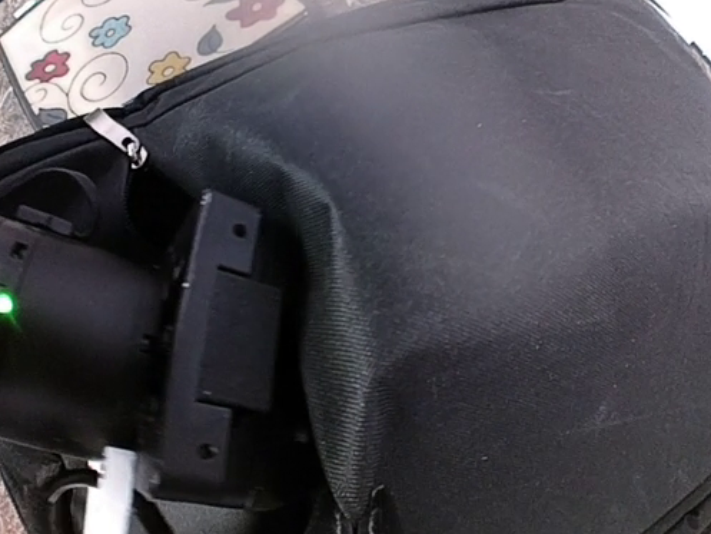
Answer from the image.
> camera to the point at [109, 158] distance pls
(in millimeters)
Roughly 166 millimeters.
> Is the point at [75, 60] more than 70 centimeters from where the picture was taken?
No.
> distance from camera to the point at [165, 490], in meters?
The camera is 0.083 meters from the point at [165, 490].
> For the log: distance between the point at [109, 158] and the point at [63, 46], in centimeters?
Around 25.6 centimeters.
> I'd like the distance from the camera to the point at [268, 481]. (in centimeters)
Maybe 10.2 centimeters.
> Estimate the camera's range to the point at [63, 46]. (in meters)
It's 0.324 meters away.
